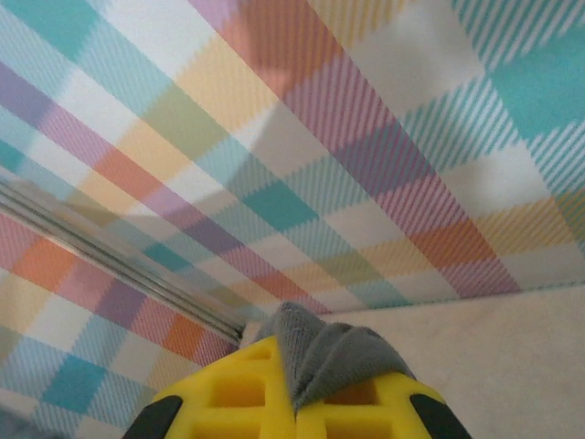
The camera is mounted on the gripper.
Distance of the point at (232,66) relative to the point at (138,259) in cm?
57.7 cm

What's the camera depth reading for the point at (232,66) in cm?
36.6 cm

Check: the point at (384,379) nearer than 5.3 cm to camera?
No

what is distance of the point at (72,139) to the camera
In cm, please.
52.7 cm

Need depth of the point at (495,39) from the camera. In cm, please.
28.6 cm

